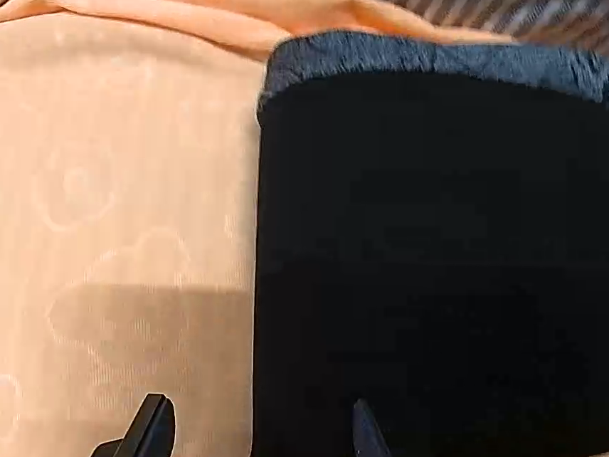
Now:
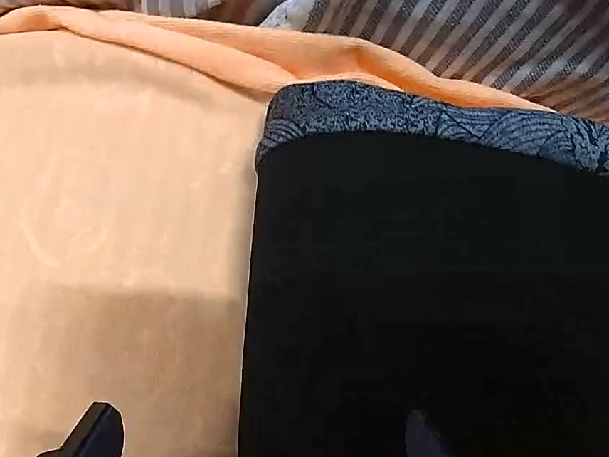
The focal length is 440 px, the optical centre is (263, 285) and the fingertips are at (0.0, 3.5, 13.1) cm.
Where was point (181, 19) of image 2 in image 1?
out of view
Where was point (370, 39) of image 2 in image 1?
out of view
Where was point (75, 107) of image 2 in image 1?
[78, 84]
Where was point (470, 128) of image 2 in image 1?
[467, 62]
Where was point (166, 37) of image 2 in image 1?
[162, 7]
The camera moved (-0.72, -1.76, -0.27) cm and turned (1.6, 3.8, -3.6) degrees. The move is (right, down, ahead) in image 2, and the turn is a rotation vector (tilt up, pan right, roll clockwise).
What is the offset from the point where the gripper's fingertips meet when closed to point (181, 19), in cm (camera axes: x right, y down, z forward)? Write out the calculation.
In image 1: out of view, so can't triangulate
Depth by eye ≈ 20.4 cm
Right of the camera ≈ -4.4 cm
Down from the camera ≈ -14.4 cm
Offset = (right, down, depth) − fingertips = (-4.4, -14.4, 20.4) − (0.0, 3.5, 13.1) = (-4.4, -17.9, 7.3) cm
Would closing now pinch that exact spot? no
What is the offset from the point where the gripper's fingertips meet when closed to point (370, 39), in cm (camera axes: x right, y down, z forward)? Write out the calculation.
In image 1: out of view, so can't triangulate
Depth by eye ≈ 22.7 cm
Right of the camera ≈ 6.4 cm
Down from the camera ≈ -14.7 cm
Offset = (right, down, depth) − fingertips = (6.4, -14.7, 22.7) − (0.0, 3.5, 13.1) = (6.4, -18.2, 9.6) cm
Would closing now pinch that exact spot? no
